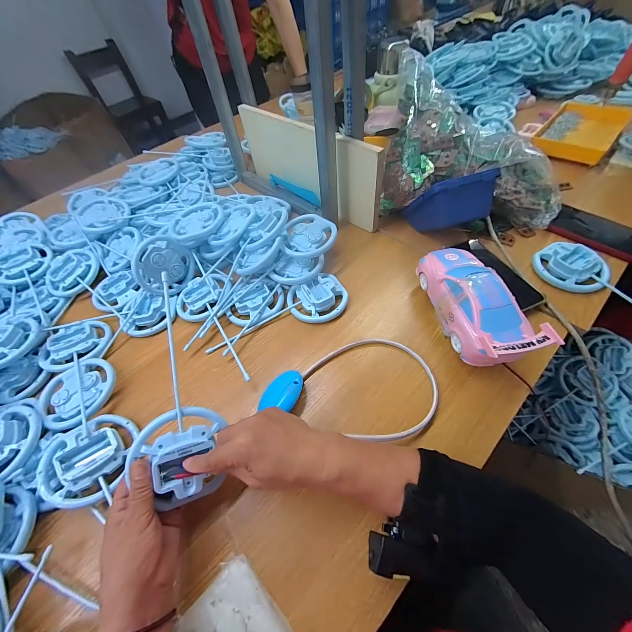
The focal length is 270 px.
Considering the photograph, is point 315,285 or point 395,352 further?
point 315,285

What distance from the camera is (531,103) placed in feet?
2.625

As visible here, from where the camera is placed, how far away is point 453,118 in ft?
1.679

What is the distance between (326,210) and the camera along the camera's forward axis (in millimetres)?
552

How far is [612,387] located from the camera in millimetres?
554

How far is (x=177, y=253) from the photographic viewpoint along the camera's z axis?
0.491 meters

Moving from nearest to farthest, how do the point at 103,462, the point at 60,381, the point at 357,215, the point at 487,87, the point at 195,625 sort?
the point at 195,625
the point at 103,462
the point at 60,381
the point at 357,215
the point at 487,87

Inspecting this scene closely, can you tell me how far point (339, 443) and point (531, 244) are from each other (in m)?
0.516

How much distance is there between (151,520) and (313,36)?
0.580 metres

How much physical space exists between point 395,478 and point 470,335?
7.84 inches

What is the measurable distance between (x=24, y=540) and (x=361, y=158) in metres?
0.689

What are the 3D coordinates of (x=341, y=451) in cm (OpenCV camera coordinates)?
(2.5, 13.3, 26.7)

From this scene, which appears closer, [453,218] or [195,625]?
[195,625]

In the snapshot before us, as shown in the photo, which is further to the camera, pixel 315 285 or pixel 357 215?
pixel 357 215

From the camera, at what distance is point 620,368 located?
57.1 cm

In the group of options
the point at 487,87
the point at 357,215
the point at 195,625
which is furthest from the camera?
the point at 487,87

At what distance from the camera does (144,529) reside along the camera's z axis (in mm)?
249

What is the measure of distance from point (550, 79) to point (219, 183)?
1012 mm

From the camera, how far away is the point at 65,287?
1.753 feet

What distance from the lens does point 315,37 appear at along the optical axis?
35.2 centimetres

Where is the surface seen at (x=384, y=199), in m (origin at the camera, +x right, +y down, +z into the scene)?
(0.134, -0.226, 0.533)

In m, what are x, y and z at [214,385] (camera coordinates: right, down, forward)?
(-0.152, 0.103, 0.408)

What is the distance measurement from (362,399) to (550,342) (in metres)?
0.230
